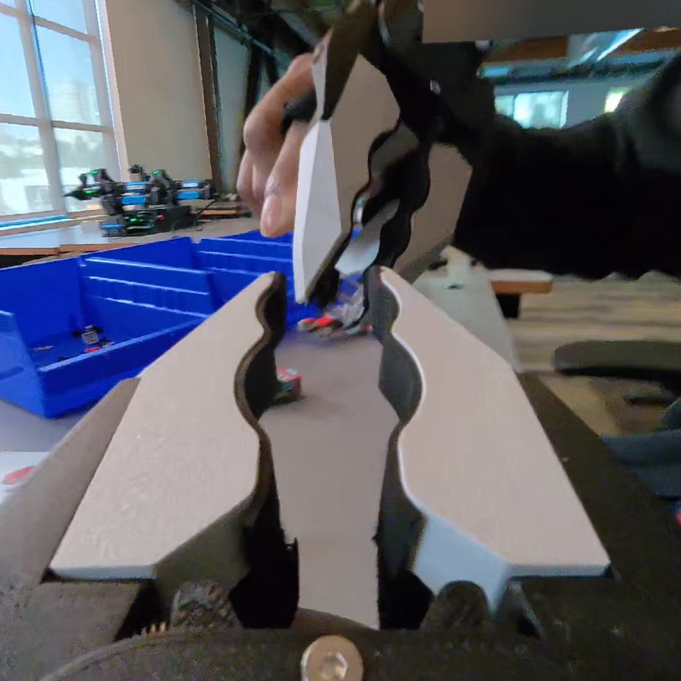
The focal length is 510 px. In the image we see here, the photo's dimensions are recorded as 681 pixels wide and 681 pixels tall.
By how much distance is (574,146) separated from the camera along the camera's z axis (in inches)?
14.33

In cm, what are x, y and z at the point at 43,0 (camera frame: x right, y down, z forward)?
(-214.7, -245.6, 354.7)

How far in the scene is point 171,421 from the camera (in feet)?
0.276

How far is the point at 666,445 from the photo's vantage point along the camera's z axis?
0.298m

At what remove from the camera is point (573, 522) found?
70mm

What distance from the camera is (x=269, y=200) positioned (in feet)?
0.658

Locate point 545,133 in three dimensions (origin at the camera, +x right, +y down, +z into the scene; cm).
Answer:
(14.7, -15.0, 36.5)

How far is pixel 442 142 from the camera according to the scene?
21.6cm

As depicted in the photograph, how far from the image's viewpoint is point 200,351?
100 millimetres

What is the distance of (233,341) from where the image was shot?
10.3 cm

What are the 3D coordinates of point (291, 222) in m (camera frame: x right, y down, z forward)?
(-0.020, -0.047, 0.198)

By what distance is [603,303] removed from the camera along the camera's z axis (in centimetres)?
335.7
